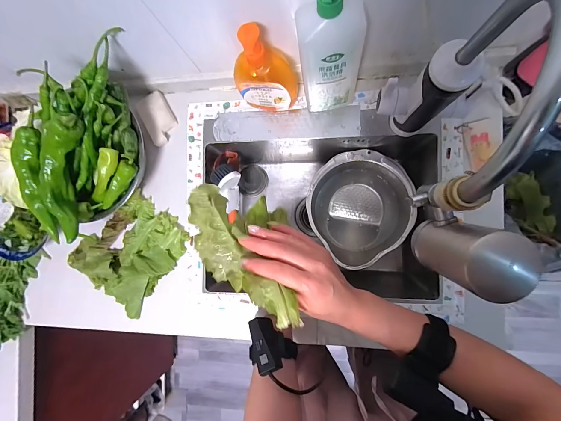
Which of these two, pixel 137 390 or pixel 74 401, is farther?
pixel 137 390

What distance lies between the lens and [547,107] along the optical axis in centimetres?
16.1

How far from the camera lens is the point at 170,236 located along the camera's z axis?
56.9cm

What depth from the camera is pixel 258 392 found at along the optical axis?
0.379 metres

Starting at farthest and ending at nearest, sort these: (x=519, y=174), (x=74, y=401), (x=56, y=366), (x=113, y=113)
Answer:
(x=74, y=401)
(x=56, y=366)
(x=519, y=174)
(x=113, y=113)

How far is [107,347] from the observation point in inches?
35.93

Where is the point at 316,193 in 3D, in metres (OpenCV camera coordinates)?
(0.082, -0.039, 0.633)

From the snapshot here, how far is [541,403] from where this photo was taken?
258mm

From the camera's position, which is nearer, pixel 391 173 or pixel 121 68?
pixel 121 68

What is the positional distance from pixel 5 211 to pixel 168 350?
3.080 ft

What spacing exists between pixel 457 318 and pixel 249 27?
0.584 meters

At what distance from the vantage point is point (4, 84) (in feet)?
2.282

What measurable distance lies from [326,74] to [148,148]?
0.395 metres

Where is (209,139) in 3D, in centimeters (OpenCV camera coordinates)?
(-14.9, -14.9, 57.9)

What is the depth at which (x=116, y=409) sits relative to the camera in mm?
976

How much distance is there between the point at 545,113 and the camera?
16.2 cm

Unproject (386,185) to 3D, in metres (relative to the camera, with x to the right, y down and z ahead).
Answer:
(0.247, -0.057, 0.646)

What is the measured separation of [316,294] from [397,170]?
408mm

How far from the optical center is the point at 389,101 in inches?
16.53

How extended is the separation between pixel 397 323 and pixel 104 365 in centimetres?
99.9

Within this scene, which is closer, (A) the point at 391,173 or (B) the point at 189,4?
(A) the point at 391,173

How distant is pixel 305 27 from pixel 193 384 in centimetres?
155.5

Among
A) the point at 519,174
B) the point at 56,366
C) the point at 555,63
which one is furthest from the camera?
the point at 56,366
